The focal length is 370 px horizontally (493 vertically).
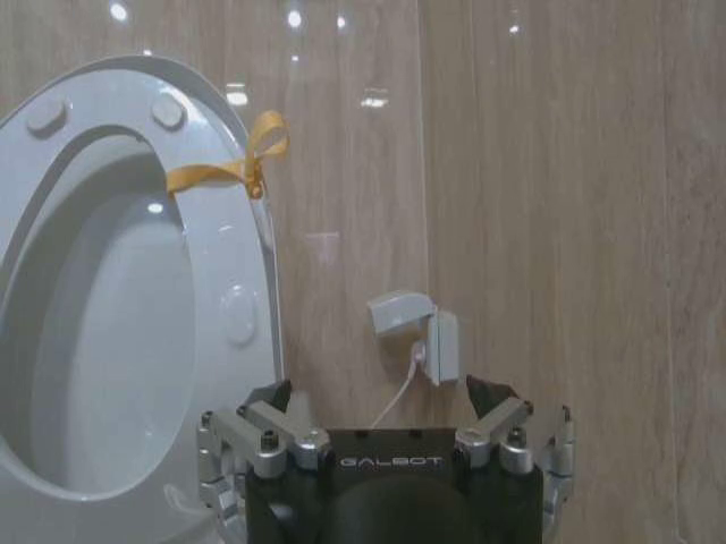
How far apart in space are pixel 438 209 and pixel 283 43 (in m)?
0.412

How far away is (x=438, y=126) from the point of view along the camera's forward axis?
75.4 cm

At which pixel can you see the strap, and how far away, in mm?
(233, 169), 420 mm

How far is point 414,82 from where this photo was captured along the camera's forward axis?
779 millimetres

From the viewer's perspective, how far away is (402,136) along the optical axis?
767 mm

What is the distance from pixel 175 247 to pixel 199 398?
188mm

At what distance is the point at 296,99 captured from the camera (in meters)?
0.755

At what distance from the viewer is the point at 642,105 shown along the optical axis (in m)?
0.288

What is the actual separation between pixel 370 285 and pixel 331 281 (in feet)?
0.251

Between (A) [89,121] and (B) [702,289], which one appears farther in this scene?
(A) [89,121]

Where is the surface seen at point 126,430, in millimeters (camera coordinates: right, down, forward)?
(-281, 135, 426)

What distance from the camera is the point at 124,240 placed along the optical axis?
45.8 centimetres

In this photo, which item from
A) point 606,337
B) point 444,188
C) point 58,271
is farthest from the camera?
point 444,188

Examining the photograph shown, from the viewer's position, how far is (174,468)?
33.9 centimetres

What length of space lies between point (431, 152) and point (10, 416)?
700mm

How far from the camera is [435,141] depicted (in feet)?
2.509

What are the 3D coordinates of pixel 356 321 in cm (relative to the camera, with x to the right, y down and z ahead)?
(-2.0, 6.6, 72.7)

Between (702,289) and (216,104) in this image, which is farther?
(216,104)
